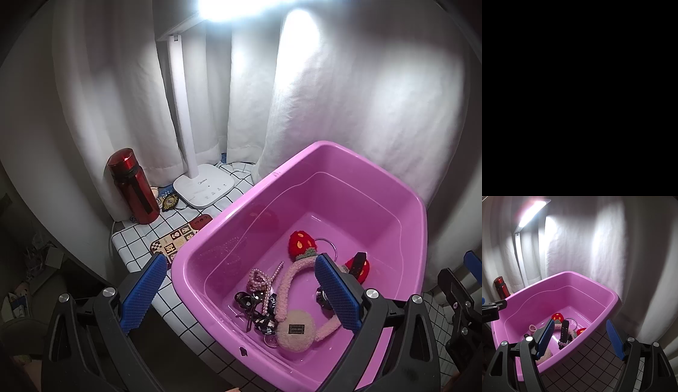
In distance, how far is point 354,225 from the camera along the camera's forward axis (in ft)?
1.195

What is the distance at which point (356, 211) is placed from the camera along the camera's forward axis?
34.3 centimetres

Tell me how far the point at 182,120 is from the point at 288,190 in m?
0.281

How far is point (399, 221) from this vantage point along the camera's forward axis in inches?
10.56

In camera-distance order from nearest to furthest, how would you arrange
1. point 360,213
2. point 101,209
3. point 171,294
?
point 171,294, point 360,213, point 101,209

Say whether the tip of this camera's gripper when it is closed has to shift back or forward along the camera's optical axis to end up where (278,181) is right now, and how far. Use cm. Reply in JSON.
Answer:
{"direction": "forward", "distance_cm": 12.4}

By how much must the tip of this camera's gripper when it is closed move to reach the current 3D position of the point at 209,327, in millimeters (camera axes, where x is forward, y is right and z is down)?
(-4, -25, 69)

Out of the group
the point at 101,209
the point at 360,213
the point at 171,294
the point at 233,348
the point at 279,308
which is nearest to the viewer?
the point at 233,348

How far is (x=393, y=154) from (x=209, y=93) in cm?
45.4

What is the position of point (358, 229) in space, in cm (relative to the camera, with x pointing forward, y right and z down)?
(35.7, 26.5, 6.2)

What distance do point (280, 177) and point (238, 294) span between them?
21.3 cm

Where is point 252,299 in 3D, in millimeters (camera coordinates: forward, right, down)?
(291, 20, 169)

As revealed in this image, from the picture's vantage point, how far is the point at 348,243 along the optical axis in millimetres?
377

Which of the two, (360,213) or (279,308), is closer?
(279,308)

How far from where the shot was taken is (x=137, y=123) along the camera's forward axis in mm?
361

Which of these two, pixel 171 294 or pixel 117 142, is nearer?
pixel 171 294

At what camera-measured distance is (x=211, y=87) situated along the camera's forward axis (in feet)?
1.399

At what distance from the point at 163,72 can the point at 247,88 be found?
0.198 m

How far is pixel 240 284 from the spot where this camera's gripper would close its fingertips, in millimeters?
227

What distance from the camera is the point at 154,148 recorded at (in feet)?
1.372

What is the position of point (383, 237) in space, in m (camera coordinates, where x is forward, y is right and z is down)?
(0.305, 0.303, 0.075)

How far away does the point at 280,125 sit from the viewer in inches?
11.83

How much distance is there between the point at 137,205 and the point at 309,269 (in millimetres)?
399

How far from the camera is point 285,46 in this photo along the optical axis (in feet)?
0.676

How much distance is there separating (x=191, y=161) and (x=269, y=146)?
0.722ft

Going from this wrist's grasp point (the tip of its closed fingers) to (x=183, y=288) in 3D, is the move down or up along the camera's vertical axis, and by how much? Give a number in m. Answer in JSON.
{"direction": "down", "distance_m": 0.043}

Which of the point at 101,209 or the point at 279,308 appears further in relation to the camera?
the point at 101,209
